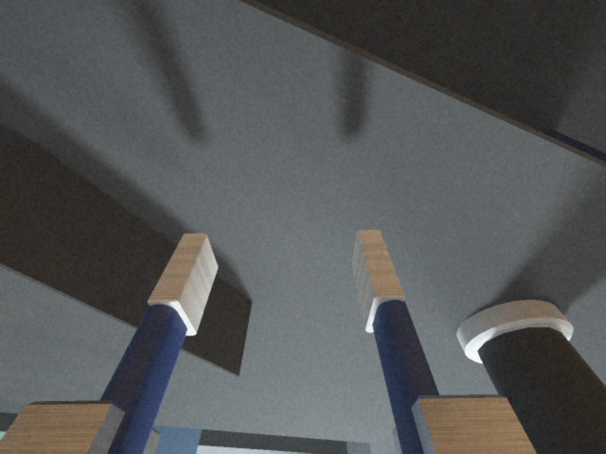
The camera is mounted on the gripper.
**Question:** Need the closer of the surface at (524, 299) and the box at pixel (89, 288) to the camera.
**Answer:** the box at pixel (89, 288)

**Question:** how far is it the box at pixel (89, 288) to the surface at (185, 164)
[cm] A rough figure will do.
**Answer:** 8 centimeters

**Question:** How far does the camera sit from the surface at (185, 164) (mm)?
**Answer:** 141 millimeters

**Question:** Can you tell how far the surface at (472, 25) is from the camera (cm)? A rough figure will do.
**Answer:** 58 centimeters

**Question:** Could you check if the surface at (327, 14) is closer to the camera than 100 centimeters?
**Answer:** yes

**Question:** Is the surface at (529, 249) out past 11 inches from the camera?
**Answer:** no

